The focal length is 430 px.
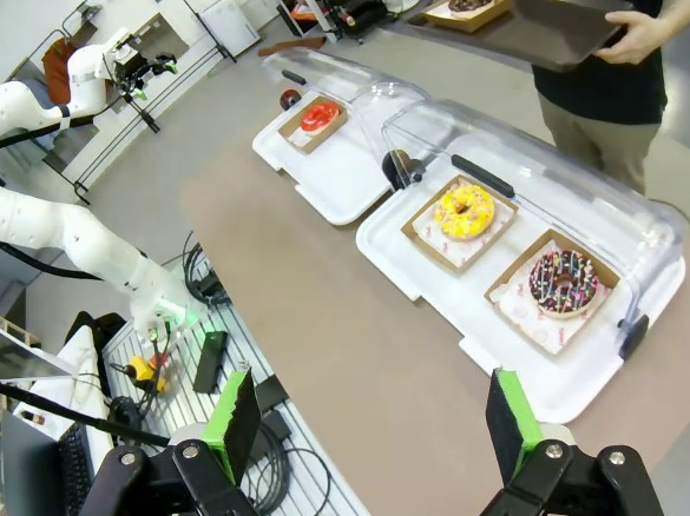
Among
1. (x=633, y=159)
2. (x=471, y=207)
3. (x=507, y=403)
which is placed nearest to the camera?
(x=507, y=403)

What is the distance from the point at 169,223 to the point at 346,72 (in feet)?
7.388

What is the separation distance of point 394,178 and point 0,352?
105.1 cm

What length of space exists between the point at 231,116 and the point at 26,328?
2722 mm

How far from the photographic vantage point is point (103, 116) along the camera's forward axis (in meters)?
3.480

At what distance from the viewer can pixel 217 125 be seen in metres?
3.099

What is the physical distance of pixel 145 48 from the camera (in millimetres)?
3264

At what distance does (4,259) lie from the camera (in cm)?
334.9

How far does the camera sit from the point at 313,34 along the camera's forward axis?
328.8 centimetres

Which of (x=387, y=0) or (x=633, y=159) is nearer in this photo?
(x=633, y=159)

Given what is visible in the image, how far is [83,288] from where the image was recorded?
2922 millimetres

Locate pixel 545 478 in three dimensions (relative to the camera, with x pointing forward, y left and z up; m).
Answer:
(0.079, -0.045, -0.049)

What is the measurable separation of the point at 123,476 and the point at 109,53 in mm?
1004

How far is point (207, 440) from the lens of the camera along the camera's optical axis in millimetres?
100

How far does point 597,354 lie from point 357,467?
0.349 meters

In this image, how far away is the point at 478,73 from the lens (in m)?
2.174

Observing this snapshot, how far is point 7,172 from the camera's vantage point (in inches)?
116.66

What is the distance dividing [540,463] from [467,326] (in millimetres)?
498

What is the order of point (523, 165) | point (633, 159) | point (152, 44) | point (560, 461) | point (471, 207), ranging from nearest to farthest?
point (560, 461) → point (523, 165) → point (471, 207) → point (633, 159) → point (152, 44)

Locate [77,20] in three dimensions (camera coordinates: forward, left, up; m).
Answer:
(2.715, 2.275, 2.014)

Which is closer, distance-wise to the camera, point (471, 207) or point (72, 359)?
point (471, 207)

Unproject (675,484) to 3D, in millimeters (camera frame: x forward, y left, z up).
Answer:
(866, -985, -678)

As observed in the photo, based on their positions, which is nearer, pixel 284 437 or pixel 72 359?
pixel 284 437
